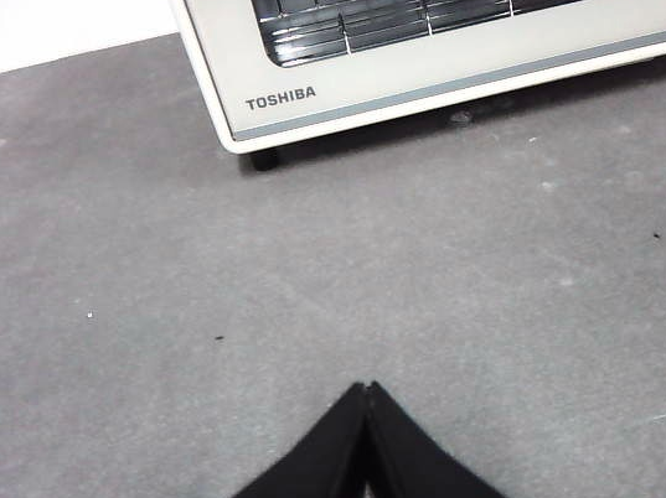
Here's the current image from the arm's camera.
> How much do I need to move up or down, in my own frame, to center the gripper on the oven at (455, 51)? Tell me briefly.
You need 0.085 metres up.
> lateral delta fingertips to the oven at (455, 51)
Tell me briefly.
Estimate: 0.054 metres to the right.
